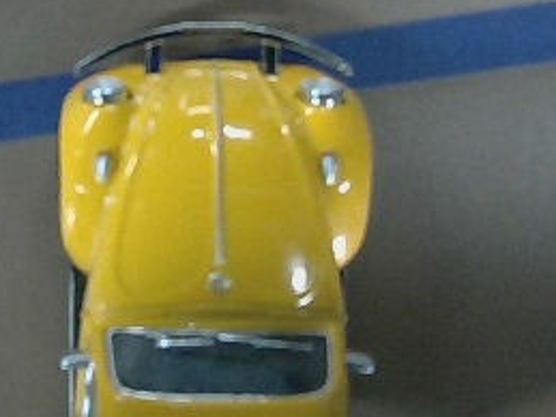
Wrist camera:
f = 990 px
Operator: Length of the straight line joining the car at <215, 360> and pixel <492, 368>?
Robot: Roughly 64 millimetres.
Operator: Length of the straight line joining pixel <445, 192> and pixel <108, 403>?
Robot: Roughly 71 millimetres.
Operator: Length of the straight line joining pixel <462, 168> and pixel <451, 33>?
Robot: Roughly 23 millimetres.
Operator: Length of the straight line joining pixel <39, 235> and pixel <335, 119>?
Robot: Roughly 56 millimetres.
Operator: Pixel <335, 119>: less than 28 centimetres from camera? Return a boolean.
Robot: True
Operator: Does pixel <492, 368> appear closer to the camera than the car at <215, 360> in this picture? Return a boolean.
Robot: False
